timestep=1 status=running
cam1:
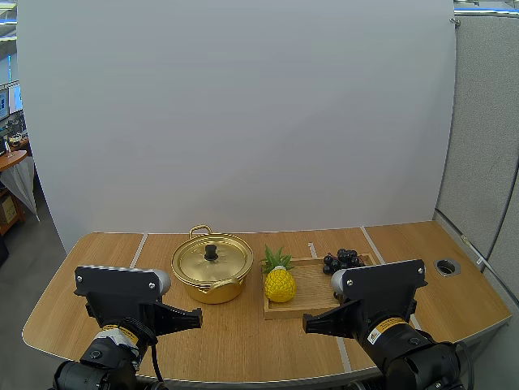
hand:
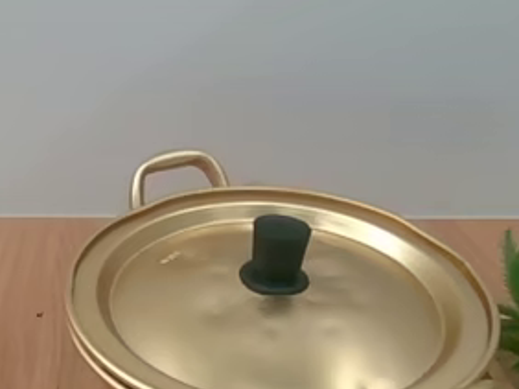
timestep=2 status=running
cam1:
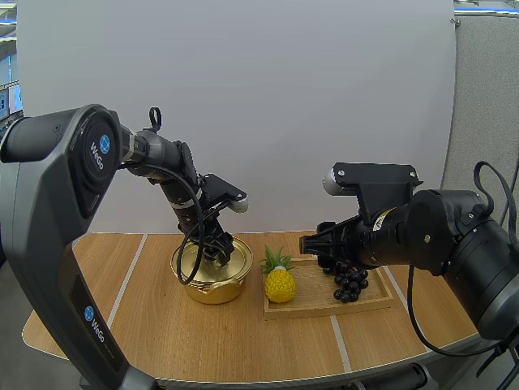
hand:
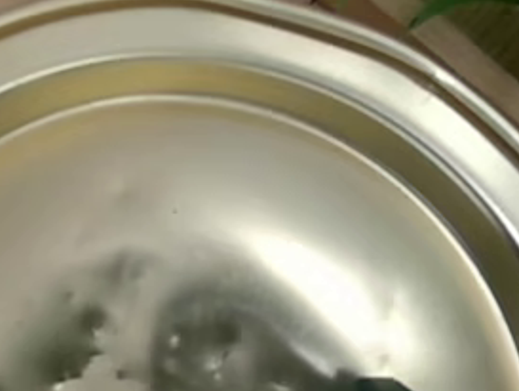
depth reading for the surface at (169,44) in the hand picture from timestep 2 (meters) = 0.130
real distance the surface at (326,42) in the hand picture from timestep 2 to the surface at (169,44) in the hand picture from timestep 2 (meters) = 0.027
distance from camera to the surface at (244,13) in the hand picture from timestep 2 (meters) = 0.131
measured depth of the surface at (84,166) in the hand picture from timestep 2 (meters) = 0.132
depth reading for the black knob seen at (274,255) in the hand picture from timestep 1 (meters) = 0.276
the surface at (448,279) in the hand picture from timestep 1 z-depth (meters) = 0.307
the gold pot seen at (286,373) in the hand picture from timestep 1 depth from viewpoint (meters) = 0.244
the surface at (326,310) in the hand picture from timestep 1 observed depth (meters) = 0.274
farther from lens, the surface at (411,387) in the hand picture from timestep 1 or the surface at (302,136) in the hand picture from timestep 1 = surface at (302,136) in the hand picture from timestep 1
